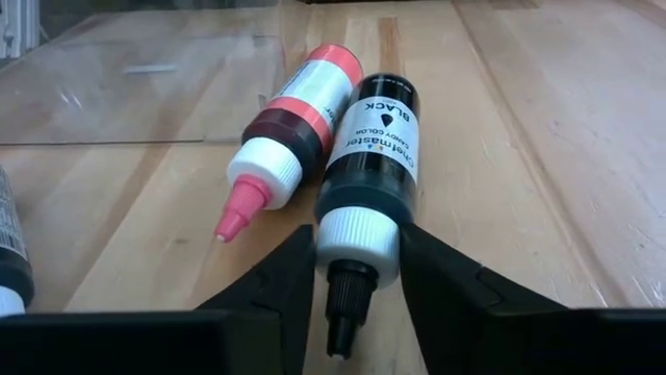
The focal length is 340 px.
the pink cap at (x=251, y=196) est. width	1.1 centimetres
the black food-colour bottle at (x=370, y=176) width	2.7 centimetres
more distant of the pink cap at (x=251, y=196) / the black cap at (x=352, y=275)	The pink cap
